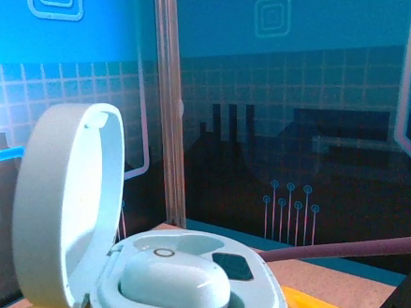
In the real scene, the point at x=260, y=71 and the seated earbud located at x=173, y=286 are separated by 744 mm, point to point.
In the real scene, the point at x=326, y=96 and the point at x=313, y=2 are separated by 174 mm, point to point.
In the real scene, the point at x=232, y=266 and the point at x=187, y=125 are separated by 830 mm, point to point.
